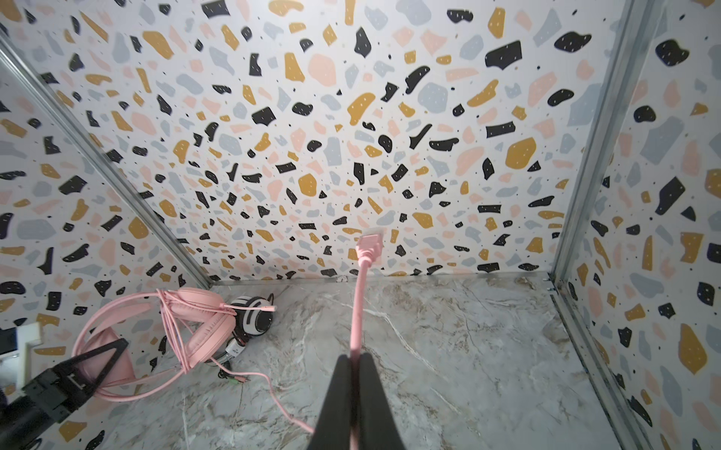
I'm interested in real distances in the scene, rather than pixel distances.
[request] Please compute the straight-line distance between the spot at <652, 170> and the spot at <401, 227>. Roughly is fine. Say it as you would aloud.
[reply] Forty-seven centimetres
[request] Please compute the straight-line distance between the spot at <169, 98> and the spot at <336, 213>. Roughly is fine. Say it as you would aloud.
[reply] Forty-eight centimetres
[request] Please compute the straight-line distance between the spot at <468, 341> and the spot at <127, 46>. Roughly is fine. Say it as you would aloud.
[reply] Ninety-eight centimetres
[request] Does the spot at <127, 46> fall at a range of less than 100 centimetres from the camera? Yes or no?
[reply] Yes
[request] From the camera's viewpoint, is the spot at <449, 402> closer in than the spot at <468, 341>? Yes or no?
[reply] Yes
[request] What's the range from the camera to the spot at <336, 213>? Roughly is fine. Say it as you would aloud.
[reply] Seventy-two centimetres
